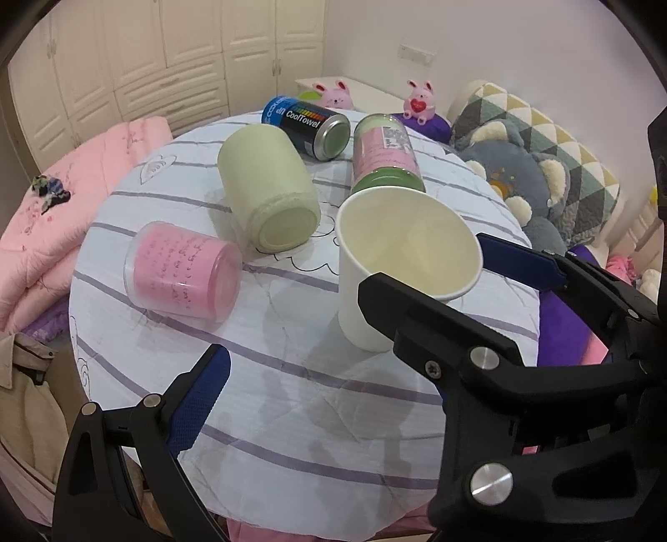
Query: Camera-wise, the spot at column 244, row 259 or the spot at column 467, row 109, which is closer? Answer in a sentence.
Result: Pretty sure it's the spot at column 244, row 259.
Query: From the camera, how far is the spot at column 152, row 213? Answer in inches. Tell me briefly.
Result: Roughly 9.2 inches from the viewpoint.
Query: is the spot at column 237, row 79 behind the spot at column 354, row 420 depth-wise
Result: Yes
